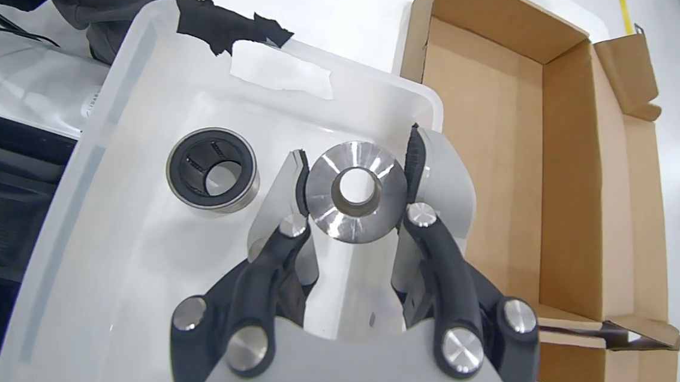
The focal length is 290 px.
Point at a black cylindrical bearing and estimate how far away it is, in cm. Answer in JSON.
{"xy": [226, 170], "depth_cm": 24.2}
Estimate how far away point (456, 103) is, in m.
0.330
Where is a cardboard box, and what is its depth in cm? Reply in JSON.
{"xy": [549, 116], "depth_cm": 35.8}
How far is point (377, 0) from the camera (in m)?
0.335
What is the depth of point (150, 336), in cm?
20.2
